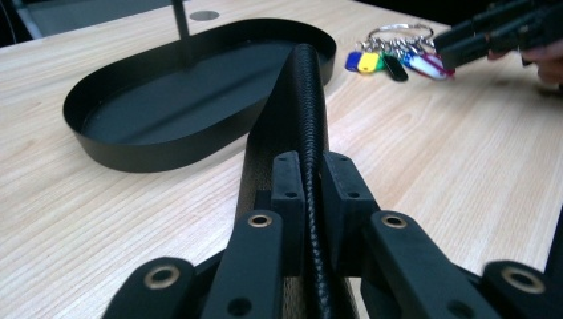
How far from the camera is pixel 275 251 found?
0.06 metres

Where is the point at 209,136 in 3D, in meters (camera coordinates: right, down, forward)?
(-0.059, -0.019, 0.232)

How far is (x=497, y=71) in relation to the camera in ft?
1.21

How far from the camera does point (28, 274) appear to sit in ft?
0.56

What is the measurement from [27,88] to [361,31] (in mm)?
447

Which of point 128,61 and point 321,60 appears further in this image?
point 321,60

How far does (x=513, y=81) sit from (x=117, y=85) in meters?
0.46

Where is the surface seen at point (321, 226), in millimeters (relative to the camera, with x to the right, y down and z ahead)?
(13, 22, 93)

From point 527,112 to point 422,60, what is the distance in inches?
4.93

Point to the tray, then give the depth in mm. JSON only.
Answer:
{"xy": [133, 156], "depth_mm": 216}

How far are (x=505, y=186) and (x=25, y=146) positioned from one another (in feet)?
1.32

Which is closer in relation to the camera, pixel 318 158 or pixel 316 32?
pixel 318 158

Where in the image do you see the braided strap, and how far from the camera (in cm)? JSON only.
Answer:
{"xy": [306, 85], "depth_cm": 17.0}

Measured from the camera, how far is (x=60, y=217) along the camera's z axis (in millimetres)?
199

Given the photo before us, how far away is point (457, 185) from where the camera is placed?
0.751 feet

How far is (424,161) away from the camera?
0.25 metres

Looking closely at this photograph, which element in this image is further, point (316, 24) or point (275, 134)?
point (316, 24)

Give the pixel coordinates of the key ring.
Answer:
(399, 56)

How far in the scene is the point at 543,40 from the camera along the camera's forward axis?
253 mm

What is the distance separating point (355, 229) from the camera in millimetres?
78
